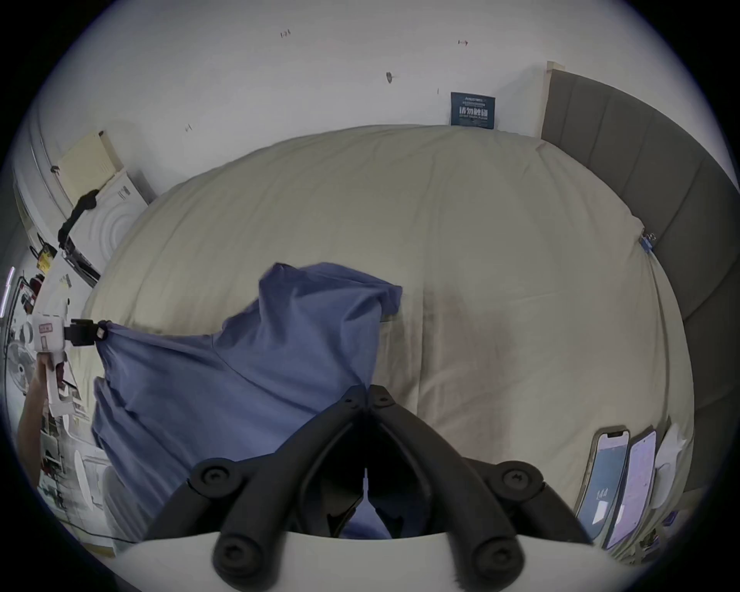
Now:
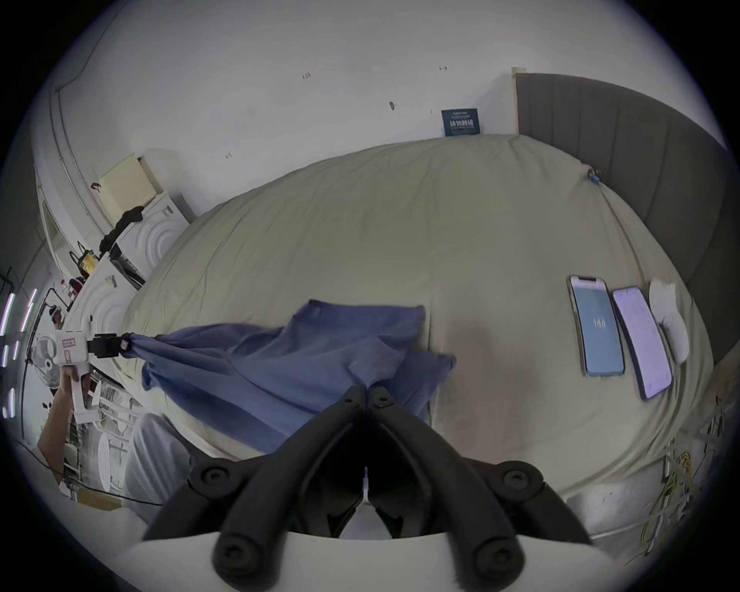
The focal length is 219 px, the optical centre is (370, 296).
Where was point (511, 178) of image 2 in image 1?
[550, 222]
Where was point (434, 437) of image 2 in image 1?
on the gripper
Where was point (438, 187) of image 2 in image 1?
[442, 222]
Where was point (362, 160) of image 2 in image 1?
[339, 146]
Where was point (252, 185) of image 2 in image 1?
[215, 164]
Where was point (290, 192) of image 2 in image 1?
[241, 186]
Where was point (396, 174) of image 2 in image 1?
[379, 180]
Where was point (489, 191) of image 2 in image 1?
[522, 247]
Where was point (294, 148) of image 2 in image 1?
[262, 121]
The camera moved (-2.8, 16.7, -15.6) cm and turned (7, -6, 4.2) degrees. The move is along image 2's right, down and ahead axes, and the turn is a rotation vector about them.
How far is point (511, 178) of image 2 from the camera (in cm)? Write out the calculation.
Match in image 1: (550, 222)
Lens distortion: too large to triangulate
Depth ≈ 39.3 cm
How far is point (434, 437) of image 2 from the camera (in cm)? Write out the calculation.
Match in image 1: it moves with the camera, so can't triangulate
Depth ≈ 6.3 cm
